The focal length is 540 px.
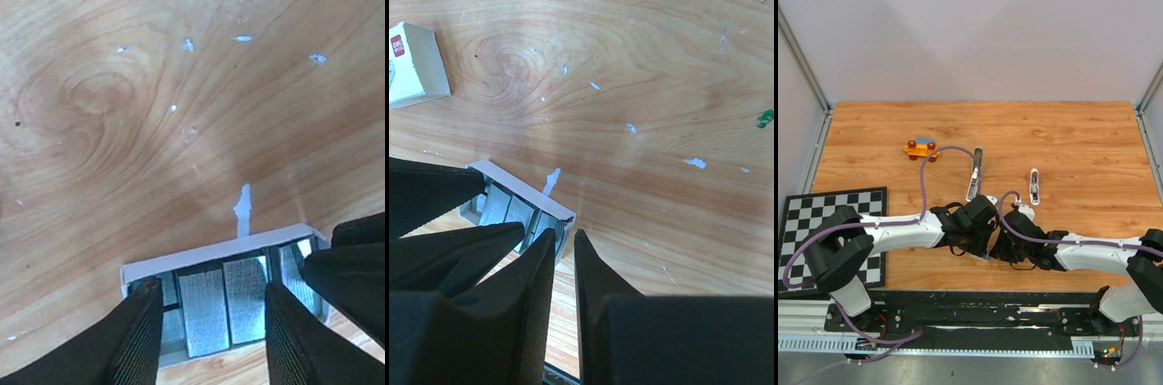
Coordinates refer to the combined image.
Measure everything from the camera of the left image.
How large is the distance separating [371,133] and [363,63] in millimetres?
20

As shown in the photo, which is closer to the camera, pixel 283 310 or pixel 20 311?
pixel 283 310

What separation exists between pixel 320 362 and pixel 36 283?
0.310 ft

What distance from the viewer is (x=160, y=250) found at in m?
0.157

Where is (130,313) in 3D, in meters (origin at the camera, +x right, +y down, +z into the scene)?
(-0.013, 0.026, 0.114)

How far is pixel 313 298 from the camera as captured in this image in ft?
0.499

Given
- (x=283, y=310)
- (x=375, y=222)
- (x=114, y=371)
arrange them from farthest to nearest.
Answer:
(x=375, y=222), (x=283, y=310), (x=114, y=371)

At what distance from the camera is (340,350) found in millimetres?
92

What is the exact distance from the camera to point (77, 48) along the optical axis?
0.135 m

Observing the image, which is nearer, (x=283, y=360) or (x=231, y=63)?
(x=283, y=360)

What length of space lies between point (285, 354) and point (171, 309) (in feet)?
0.187

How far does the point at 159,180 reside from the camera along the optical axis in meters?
0.150

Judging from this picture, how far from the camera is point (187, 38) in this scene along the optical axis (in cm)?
13.8

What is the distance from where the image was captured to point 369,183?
0.160m

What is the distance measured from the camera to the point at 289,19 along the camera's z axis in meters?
0.140

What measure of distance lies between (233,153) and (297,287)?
4.2 cm

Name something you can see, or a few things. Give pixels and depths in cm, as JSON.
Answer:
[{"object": "staples", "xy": [225, 307], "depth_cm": 15.0}]

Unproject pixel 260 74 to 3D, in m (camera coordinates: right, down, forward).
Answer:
(0.018, -0.031, 0.144)
